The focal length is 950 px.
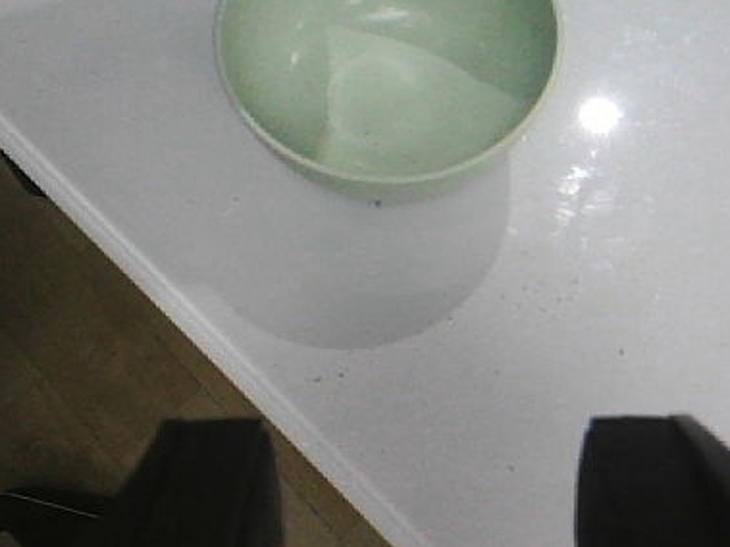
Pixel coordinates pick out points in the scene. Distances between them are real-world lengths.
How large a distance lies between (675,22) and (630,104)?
51 mm

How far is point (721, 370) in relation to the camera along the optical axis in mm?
372

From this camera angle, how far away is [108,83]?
1.400 ft

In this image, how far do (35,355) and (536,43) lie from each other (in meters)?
0.911

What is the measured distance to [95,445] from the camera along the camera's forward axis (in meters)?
1.099

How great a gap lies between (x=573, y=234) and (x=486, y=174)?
4.5cm

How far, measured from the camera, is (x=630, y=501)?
0.304ft

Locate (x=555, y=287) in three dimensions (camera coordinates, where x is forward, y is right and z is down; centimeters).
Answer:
(38.6, 7.8, 0.6)

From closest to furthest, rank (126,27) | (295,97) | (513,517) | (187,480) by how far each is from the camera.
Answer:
(187,480) → (513,517) → (295,97) → (126,27)

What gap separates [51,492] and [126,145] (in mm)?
762

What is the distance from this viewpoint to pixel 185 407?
111.1 centimetres

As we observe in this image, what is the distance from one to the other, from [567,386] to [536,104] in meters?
0.111

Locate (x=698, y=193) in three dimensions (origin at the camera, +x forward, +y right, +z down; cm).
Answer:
(39.9, 14.2, -3.4)

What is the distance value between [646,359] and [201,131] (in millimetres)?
211

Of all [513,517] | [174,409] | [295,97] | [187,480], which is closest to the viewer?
[187,480]

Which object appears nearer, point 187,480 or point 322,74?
point 187,480

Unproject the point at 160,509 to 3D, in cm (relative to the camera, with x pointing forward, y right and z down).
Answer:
(9.3, -2.0, 2.3)

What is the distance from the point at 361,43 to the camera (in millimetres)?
428

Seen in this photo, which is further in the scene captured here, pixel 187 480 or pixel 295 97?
pixel 295 97

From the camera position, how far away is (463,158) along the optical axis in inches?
15.94

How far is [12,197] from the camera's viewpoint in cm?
121.3

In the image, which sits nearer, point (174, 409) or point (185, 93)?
point (185, 93)

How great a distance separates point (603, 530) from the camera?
0.098m
